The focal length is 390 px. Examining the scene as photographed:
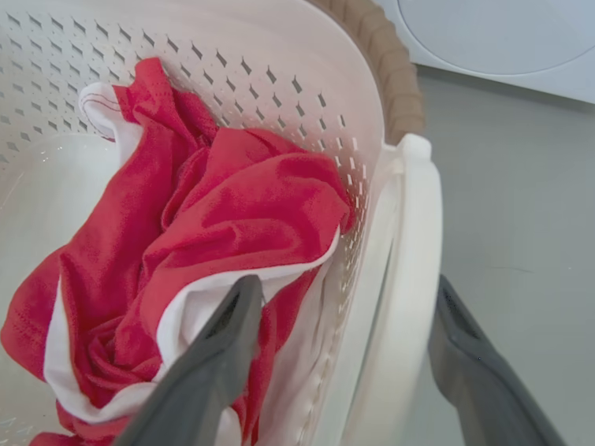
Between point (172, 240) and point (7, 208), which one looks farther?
point (7, 208)

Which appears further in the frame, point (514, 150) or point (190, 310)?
point (514, 150)

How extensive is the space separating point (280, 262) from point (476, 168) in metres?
0.154

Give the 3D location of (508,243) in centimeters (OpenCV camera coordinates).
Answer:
(12.0, 1.2, 21.3)

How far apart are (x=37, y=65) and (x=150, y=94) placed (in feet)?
0.289

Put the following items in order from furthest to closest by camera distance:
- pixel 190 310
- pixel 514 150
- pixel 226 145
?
pixel 514 150 > pixel 226 145 > pixel 190 310

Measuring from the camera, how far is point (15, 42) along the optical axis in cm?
22.0

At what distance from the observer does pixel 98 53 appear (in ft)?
0.684

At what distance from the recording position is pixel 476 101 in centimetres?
24.6

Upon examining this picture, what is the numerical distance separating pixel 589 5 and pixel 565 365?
7.09 inches

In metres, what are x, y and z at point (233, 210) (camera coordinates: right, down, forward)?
(-0.024, -0.004, 0.149)

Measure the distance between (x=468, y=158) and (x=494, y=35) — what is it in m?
0.068

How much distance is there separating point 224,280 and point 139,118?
0.104 m

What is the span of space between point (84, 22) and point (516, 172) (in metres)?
0.242

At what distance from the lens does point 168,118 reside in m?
0.191

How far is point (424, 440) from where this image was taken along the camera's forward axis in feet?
0.623

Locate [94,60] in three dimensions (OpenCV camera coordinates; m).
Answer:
(-0.104, -0.083, 0.214)

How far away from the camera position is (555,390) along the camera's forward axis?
0.597ft

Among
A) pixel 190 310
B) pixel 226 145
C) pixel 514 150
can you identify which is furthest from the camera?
pixel 514 150

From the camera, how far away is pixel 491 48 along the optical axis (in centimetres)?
21.4

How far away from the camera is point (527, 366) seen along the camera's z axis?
18.9cm

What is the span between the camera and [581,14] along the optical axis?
18.6 centimetres

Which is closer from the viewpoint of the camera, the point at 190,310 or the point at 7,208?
the point at 190,310
